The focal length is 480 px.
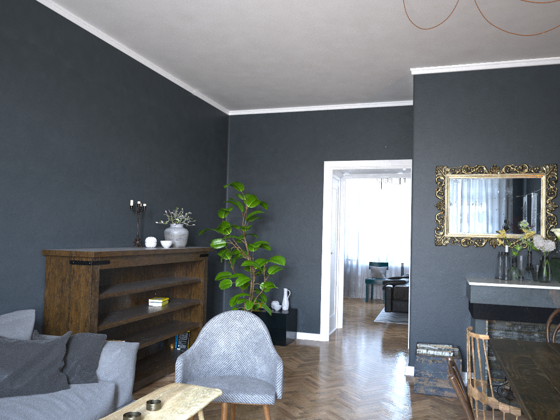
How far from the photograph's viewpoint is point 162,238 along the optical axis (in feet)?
16.7

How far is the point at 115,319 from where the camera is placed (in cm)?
388

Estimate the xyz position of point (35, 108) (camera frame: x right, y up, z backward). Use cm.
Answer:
(-175, 78, -346)

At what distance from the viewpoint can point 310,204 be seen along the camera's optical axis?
20.5 feet

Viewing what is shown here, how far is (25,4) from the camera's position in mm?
3372

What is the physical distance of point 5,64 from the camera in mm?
3221

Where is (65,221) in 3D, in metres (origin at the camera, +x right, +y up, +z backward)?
(-1.66, -0.03, -3.76)

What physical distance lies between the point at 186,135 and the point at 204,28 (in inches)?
69.1

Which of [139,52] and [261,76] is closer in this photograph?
[139,52]

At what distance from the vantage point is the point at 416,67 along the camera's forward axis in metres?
4.76

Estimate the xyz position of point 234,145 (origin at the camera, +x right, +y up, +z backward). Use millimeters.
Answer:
(-616, 984, -6626)

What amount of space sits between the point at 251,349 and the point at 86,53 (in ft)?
8.95

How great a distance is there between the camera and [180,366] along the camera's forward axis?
9.46 feet

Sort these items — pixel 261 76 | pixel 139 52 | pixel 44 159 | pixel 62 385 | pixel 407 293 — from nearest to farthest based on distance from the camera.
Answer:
1. pixel 62 385
2. pixel 44 159
3. pixel 139 52
4. pixel 261 76
5. pixel 407 293

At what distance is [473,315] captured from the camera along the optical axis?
4.02 m

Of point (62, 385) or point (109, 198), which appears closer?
point (62, 385)

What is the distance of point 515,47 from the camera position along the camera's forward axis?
4203 mm

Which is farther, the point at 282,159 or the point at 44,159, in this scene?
the point at 282,159

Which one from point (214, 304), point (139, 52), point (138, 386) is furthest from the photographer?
point (214, 304)

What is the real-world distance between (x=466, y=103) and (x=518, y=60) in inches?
22.7

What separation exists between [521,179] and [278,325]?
3.07 meters

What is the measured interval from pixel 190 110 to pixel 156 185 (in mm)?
1154

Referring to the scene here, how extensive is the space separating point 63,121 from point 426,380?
3.62 metres
